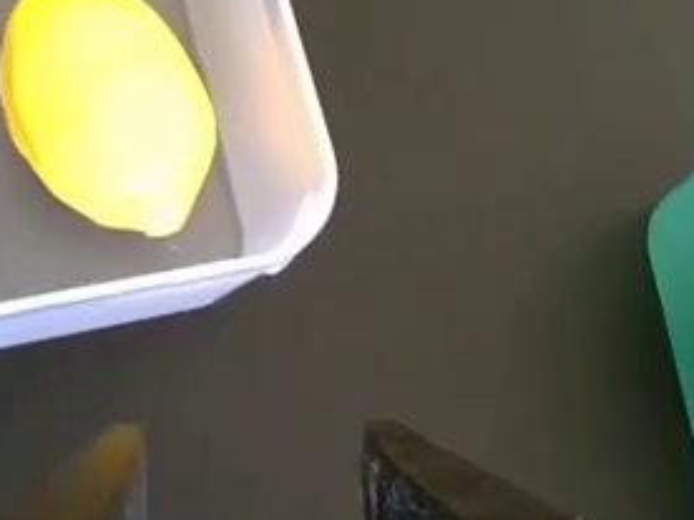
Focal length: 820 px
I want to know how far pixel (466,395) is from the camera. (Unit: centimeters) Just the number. 24.5
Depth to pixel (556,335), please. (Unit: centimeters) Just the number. 25.7
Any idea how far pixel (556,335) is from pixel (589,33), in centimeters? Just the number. 10.2
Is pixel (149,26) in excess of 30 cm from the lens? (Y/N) N
